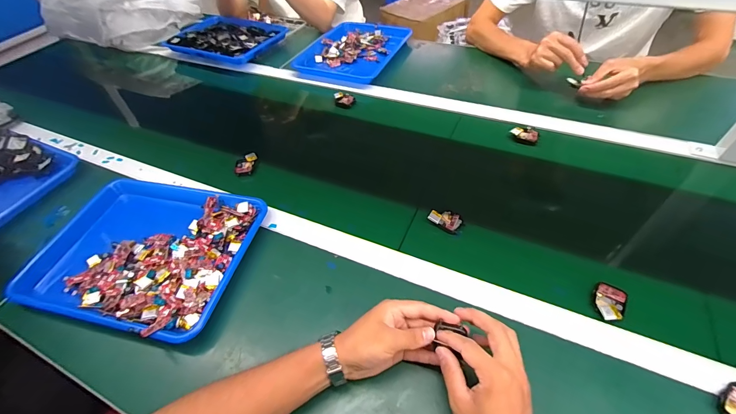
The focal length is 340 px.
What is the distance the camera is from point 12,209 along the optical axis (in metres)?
0.610

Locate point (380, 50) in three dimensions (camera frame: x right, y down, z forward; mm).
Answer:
(35, -430, 928)

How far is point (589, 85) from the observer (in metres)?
0.694

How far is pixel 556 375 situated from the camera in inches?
15.87

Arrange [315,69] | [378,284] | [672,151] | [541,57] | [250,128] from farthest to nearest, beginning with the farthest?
1. [250,128]
2. [315,69]
3. [541,57]
4. [672,151]
5. [378,284]

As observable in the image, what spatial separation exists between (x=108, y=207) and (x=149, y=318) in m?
0.279

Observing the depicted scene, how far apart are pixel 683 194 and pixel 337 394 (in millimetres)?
769

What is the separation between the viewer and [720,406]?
0.360 metres

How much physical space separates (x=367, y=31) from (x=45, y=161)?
0.854 meters

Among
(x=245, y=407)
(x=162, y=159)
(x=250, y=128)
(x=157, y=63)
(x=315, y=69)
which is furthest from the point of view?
(x=250, y=128)

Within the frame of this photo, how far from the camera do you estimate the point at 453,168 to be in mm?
1105

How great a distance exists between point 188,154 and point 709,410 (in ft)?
6.584

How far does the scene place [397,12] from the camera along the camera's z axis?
2115mm

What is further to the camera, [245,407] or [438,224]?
[438,224]

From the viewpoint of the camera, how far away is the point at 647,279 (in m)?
0.486

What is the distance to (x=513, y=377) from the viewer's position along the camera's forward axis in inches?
12.40

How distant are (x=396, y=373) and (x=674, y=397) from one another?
0.999 feet

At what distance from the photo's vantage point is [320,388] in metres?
0.374

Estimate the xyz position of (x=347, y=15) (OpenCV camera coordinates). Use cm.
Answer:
(-7.4, -68.6, 120.5)

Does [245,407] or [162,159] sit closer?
[245,407]

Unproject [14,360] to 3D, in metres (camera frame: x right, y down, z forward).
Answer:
(-0.600, 0.262, 0.572)

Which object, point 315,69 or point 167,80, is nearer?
point 315,69

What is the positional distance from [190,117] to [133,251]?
1.414 meters
